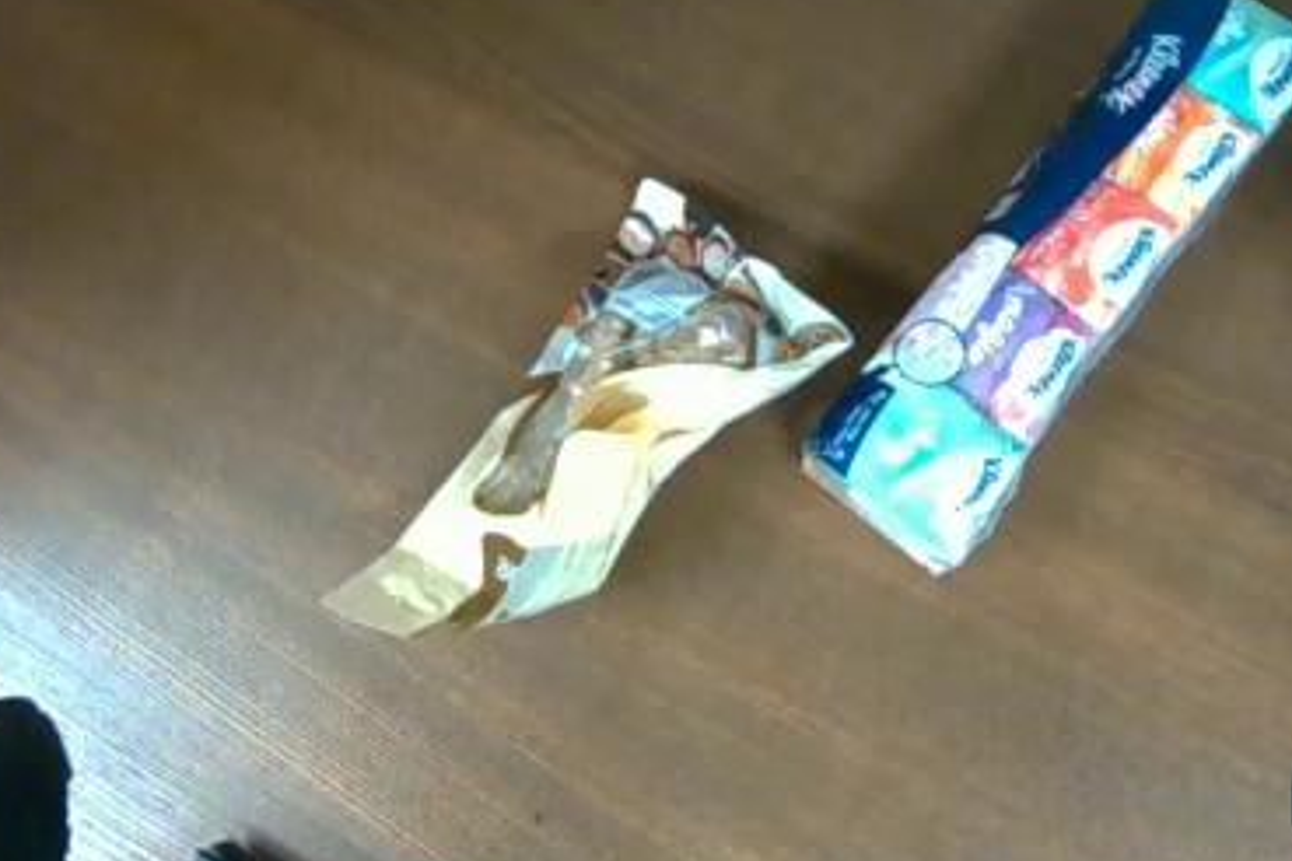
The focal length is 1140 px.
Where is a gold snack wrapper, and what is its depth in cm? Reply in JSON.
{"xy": [688, 337], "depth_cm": 43.8}
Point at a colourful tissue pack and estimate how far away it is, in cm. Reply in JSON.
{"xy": [929, 432], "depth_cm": 41.9}
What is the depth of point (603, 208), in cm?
51.0
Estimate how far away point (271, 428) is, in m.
0.487
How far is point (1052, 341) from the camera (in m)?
0.429
